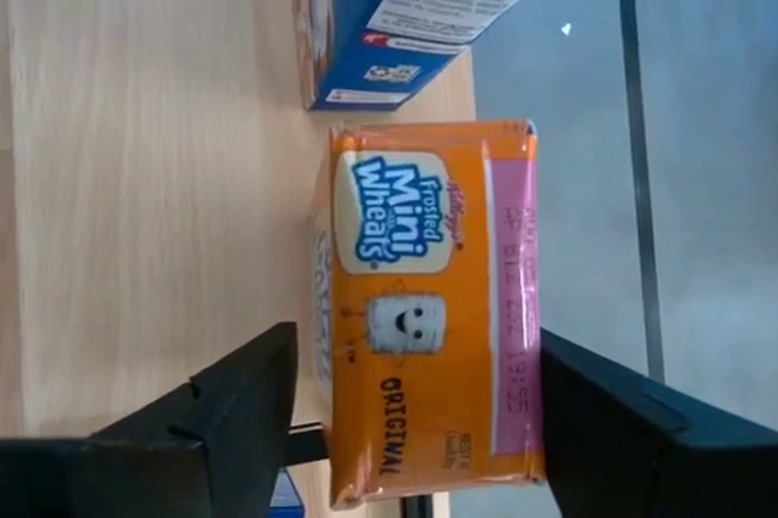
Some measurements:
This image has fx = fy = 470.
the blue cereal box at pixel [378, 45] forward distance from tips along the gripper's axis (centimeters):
6.3
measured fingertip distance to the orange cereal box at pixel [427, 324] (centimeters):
2.7
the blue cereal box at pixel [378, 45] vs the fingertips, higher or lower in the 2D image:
higher
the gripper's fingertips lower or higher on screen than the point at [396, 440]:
higher
